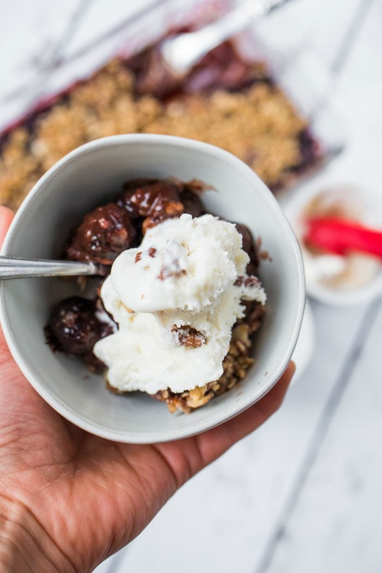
Regardless of how they appear in the image, the bigger of the dark cherry at 102,235 and the vanilla ice cream scoop at 175,306 is the vanilla ice cream scoop.
Side to side, the width of the dark cherry at 102,235 is about twenty-one millimetres.
The real width of the vanilla ice cream scoop at 175,306 is roughly fifty-one millimetres.
Going straight from the vanilla ice cream scoop at 175,306 to the dark cherry at 102,235 covers fifty-two millimetres.
From where the picture was taken, the vanilla ice cream scoop at 175,306 is about three hundred seven millimetres away.
